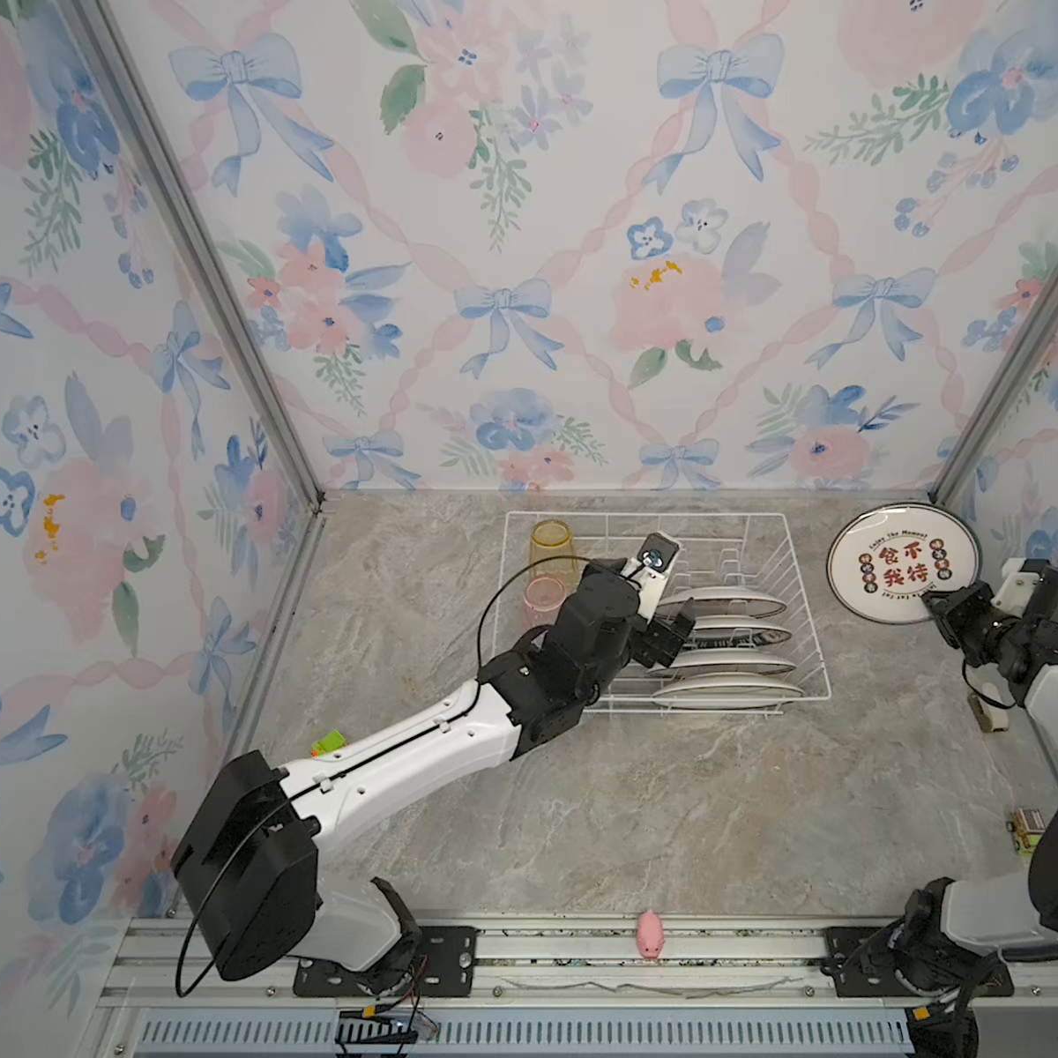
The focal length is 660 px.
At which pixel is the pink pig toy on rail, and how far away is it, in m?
(651, 932), 0.767 m
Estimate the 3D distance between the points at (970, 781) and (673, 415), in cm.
70.9
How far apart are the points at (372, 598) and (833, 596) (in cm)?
72.3
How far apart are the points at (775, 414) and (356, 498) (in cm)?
77.2
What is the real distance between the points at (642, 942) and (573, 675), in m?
0.388
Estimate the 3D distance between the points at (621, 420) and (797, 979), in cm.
84.2
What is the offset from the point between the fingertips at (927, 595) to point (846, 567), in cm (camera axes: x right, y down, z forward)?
-8.1, -3.8, 7.5
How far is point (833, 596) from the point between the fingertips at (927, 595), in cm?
12.0
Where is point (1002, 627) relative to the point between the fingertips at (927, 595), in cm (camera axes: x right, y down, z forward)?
1.1, 2.9, -14.5
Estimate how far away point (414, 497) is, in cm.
122.6
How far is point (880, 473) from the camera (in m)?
1.238
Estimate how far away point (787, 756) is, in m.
0.919
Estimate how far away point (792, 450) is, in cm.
119.7
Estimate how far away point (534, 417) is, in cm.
114.1
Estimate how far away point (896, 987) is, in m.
0.734
